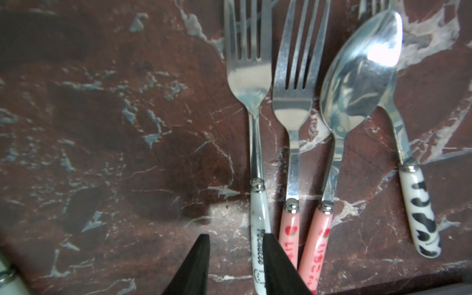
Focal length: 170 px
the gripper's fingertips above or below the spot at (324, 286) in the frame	above
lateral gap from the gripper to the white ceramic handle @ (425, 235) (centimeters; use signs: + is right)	13.6
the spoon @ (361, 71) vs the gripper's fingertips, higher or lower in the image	higher
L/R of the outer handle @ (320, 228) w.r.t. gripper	right
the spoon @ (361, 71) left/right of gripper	right
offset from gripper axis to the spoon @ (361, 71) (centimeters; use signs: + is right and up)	[6.0, 8.3]
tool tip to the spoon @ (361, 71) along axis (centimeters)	2.4
